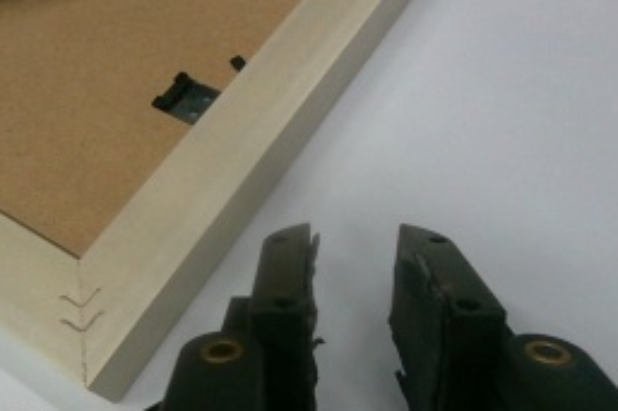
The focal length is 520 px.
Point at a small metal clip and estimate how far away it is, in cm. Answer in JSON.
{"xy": [186, 94], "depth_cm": 16.6}
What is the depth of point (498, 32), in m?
0.180
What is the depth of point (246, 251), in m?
0.144
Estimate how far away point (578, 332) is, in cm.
13.1
